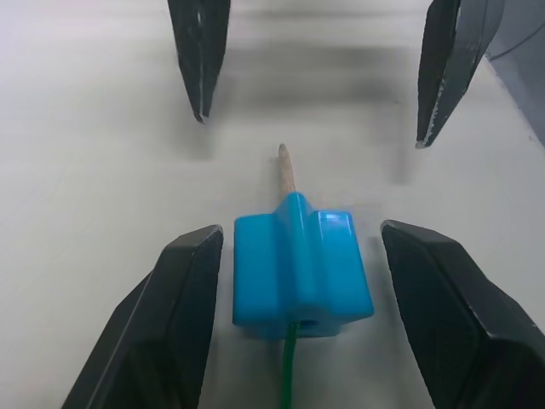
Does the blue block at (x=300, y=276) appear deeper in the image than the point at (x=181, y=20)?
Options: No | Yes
No

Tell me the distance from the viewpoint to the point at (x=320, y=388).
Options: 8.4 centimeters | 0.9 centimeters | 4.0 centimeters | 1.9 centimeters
8.4 centimeters

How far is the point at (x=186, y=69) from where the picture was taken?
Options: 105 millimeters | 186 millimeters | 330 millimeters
105 millimeters

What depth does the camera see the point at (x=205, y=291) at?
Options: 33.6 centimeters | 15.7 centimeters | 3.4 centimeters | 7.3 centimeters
7.3 centimeters

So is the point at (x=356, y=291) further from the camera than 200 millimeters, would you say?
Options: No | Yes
No

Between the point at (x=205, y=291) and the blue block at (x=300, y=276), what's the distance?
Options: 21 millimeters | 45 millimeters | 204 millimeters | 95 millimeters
21 millimeters

